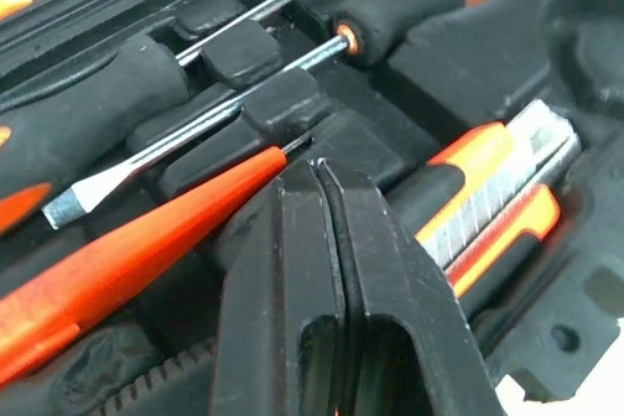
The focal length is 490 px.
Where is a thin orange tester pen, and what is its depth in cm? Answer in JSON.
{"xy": [68, 300], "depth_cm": 9.8}
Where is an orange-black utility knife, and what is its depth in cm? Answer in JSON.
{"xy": [488, 201], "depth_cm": 10.7}
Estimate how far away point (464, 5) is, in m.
0.150
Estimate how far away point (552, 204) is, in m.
0.111
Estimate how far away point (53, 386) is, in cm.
9.2
